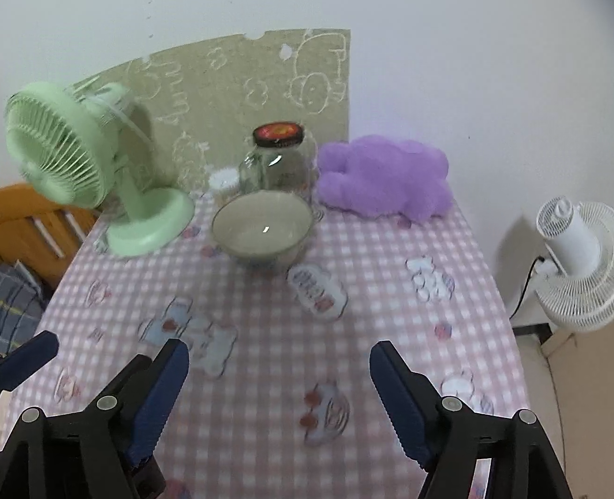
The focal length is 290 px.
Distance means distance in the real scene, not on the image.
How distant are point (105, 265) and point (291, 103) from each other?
407 mm

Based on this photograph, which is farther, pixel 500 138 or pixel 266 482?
pixel 500 138

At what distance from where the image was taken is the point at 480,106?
0.401 metres

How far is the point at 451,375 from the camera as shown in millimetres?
272

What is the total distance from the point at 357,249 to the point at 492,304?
211mm

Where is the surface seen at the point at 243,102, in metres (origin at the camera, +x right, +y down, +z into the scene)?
(-0.097, -0.241, 0.418)

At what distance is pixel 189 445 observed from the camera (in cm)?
22.2

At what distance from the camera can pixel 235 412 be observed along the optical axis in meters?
0.252

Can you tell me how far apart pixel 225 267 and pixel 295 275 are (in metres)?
0.099

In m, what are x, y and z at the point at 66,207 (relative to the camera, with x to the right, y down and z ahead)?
(-0.553, -0.111, 0.496)

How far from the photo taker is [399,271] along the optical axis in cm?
37.8

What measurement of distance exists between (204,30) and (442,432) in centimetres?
50.1

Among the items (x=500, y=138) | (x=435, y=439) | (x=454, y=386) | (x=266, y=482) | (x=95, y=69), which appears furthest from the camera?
(x=500, y=138)

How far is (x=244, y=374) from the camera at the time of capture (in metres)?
0.282

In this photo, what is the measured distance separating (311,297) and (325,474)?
207mm

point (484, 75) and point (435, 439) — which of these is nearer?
point (435, 439)

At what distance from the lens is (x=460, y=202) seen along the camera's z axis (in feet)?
1.794

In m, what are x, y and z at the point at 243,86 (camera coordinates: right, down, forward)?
(-0.095, -0.260, 0.399)

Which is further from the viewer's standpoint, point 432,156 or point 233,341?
point 432,156

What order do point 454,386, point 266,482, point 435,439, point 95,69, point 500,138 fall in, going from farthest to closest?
point 500,138 → point 95,69 → point 454,386 → point 266,482 → point 435,439

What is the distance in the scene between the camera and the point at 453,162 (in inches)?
19.04

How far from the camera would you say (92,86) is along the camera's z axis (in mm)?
282

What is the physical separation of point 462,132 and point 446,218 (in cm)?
16.7
